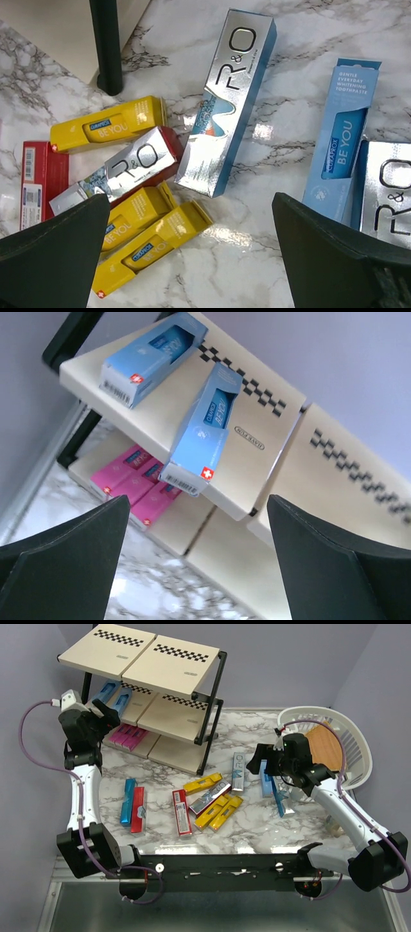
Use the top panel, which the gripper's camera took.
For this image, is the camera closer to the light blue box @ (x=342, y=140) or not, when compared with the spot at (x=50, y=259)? no
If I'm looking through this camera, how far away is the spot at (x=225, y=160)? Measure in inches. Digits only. 11.7
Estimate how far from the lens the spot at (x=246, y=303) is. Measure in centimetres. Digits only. 31.9
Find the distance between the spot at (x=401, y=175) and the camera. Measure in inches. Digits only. 9.3
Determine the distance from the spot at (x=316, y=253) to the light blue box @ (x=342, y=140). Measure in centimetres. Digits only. 20.1
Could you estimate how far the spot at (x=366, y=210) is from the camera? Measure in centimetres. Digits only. 24.5
